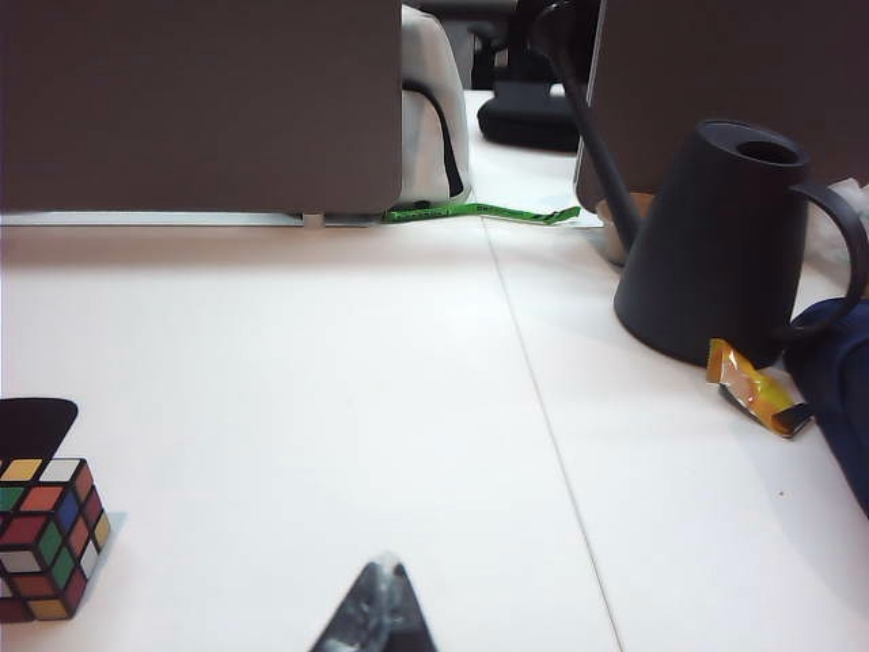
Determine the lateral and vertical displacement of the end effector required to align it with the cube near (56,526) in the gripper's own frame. Left by 18.1 cm, then down by 15.9 cm.
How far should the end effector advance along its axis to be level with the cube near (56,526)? 13.9 cm.
